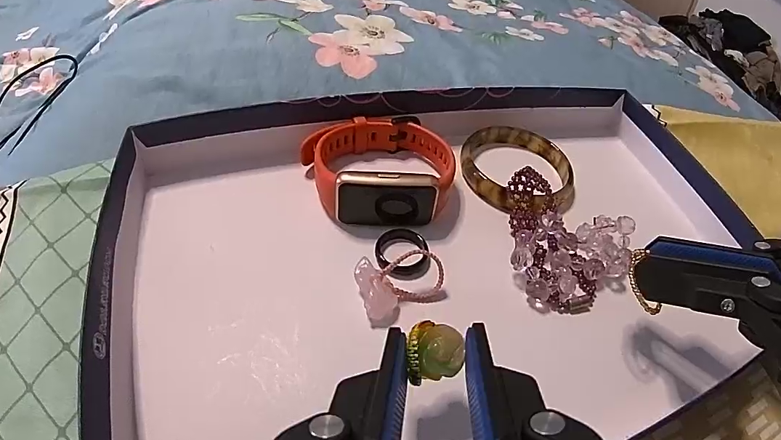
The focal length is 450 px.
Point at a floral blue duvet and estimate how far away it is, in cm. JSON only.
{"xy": [277, 4], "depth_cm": 46.0}
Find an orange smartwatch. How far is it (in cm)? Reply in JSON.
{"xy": [357, 198], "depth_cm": 18.4}
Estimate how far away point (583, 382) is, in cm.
16.0
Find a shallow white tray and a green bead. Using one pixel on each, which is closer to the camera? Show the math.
Shallow white tray: pixel (224, 319), depth ≈ 15.4 cm
Green bead: pixel (442, 345), depth ≈ 12.3 cm
Compare the depths: 12.3 < 15.4
Closer: green bead
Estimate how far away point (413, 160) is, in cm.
23.1
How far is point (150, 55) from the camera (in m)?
0.364
